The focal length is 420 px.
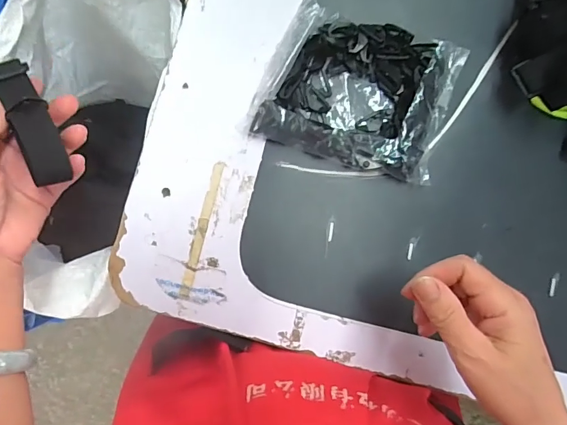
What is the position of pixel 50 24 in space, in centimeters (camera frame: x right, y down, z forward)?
(-28.2, -22.7, 50.6)

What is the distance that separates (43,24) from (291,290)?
434 mm

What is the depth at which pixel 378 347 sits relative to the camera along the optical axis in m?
0.401

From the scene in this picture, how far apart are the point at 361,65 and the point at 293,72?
0.068 m

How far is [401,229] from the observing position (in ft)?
1.357

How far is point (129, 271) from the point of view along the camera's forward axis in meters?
0.391

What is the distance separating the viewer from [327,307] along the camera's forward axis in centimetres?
40.2

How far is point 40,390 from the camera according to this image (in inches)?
40.44

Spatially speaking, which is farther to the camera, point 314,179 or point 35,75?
point 35,75

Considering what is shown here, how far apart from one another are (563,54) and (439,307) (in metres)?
0.262

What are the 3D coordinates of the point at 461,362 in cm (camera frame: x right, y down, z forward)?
(11.2, 9.5, 26.9)

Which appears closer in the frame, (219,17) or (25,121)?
(25,121)

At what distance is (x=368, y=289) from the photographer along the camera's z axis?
0.404 m

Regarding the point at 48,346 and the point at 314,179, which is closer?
the point at 314,179

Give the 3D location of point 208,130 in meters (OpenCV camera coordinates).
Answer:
(-0.073, -0.079, 0.409)

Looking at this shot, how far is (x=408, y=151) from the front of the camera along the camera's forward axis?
39.4cm

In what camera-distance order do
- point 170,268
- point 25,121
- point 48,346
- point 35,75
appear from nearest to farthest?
point 25,121, point 170,268, point 35,75, point 48,346

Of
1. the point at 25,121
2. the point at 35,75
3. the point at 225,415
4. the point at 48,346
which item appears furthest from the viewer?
the point at 48,346

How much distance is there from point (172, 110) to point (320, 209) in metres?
0.172

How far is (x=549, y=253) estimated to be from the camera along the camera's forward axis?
1.365ft

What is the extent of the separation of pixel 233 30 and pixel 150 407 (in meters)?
0.363

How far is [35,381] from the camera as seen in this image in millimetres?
1015

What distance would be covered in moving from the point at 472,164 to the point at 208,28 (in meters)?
0.288
